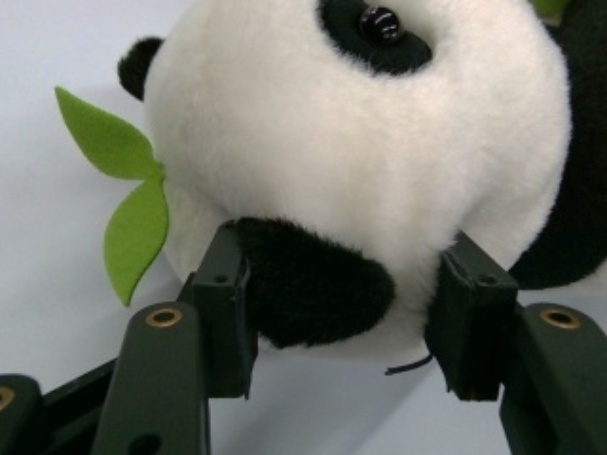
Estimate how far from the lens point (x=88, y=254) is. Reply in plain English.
Seen from the camera, point (x=88, y=254) lies at a depth of 14.8 cm.
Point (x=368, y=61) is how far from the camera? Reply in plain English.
In camera coordinates, point (x=368, y=61) has a depth of 8.3 cm.
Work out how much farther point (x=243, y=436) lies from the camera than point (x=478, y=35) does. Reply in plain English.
The depth offset of point (x=243, y=436) relative to point (x=478, y=35) is 5.1 cm.
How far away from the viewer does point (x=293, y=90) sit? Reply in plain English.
Along the camera's viewing axis, point (x=293, y=90) is 8.2 cm out.
